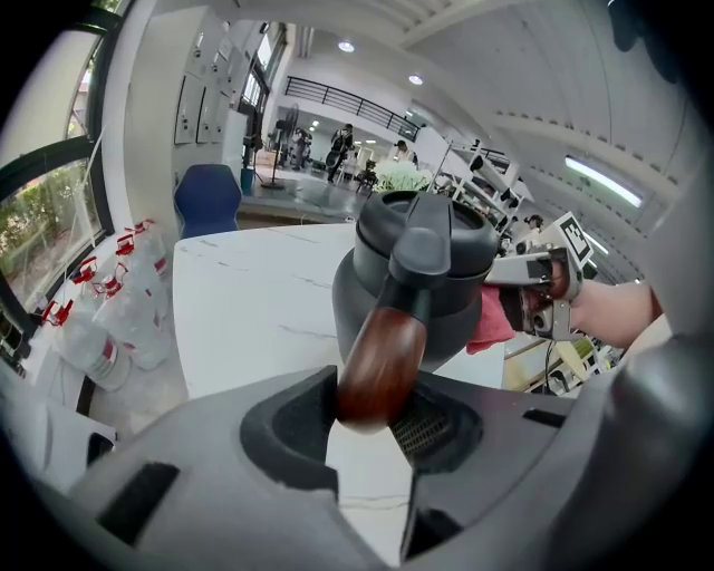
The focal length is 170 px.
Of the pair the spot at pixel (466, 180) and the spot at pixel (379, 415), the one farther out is the spot at pixel (466, 180).
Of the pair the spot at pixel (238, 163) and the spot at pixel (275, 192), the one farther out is the spot at pixel (275, 192).
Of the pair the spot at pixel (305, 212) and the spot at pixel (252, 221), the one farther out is the spot at pixel (305, 212).
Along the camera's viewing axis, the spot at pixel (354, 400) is seven centimetres out.
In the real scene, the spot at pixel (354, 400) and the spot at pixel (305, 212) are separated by two hundred fifty-one centimetres, point to point.
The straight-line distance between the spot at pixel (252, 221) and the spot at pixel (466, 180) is two hundred ninety-five centimetres.
